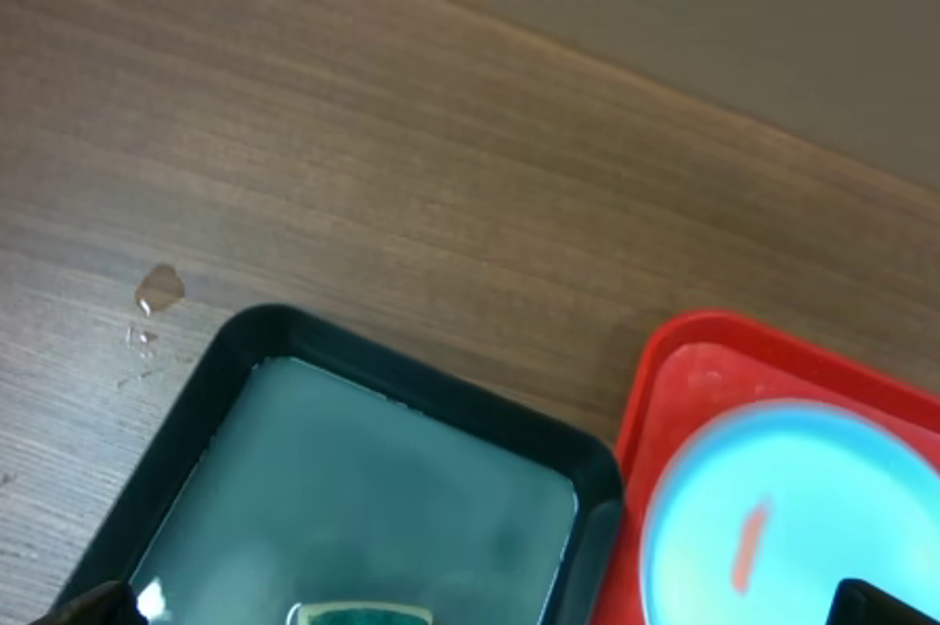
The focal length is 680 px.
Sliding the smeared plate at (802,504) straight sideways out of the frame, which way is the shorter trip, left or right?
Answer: right
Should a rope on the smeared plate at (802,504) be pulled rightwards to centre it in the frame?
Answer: no
